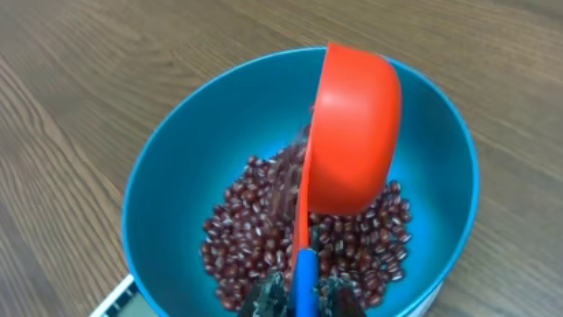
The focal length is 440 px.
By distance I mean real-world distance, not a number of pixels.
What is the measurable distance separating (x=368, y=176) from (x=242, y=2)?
0.40 metres

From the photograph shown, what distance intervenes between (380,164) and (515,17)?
0.33 metres

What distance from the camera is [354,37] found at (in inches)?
16.36

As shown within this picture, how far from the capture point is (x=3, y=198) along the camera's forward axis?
38.9cm

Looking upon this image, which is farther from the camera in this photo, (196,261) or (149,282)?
(196,261)

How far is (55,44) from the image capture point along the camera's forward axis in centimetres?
51.7

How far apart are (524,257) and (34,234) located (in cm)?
35.1

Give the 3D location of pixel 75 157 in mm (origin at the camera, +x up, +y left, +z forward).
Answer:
(1, 177, 399)

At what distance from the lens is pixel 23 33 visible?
0.55 m

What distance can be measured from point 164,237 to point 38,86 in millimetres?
325

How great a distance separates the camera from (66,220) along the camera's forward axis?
0.36 metres

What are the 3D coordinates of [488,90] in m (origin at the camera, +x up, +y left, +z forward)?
(0.055, -0.167, 0.343)

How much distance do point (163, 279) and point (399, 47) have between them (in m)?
0.29

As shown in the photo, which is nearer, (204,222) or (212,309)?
(212,309)

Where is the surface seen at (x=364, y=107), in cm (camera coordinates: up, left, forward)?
(1.6, -2.6, 13.8)

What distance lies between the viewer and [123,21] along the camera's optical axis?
515 mm

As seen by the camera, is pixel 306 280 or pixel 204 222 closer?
pixel 306 280

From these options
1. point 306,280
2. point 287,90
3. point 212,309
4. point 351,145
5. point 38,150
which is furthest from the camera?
point 38,150

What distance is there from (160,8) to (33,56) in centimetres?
14.9

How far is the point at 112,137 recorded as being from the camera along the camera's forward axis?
0.40 m

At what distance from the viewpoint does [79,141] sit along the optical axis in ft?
1.34

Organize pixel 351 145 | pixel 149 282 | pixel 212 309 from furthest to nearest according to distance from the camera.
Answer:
1. pixel 212 309
2. pixel 149 282
3. pixel 351 145

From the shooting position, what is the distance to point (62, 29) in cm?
53.3
